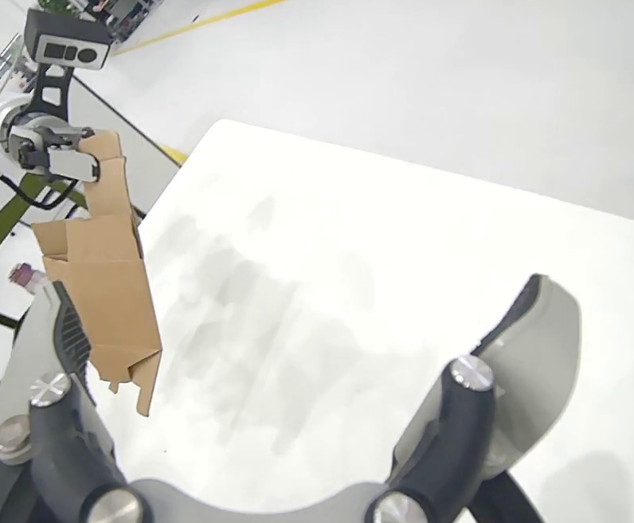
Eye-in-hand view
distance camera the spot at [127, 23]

4303 mm.

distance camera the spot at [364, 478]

283 mm.

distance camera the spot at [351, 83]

1636 mm.

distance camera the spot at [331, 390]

331 mm.

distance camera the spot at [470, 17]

1419 mm.

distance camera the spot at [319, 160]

484 mm.

